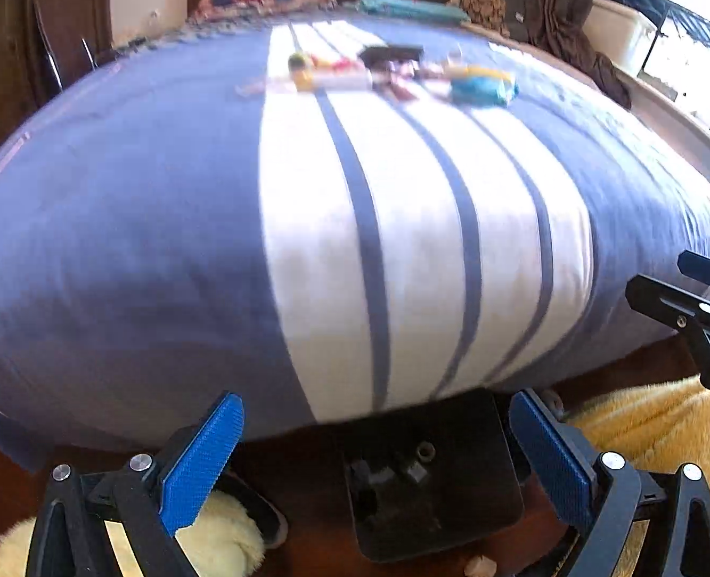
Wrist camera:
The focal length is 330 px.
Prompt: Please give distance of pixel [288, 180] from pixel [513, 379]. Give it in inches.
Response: Just about 11.7 in.

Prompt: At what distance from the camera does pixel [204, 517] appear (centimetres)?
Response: Depth: 27.1 cm.

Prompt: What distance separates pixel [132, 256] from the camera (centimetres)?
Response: Maybe 13.5 cm.

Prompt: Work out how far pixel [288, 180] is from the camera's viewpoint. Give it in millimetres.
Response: About 156 mm.

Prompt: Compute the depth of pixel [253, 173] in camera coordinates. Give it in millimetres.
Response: Maybe 159 mm.

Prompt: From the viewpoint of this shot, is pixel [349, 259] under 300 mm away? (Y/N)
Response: Y

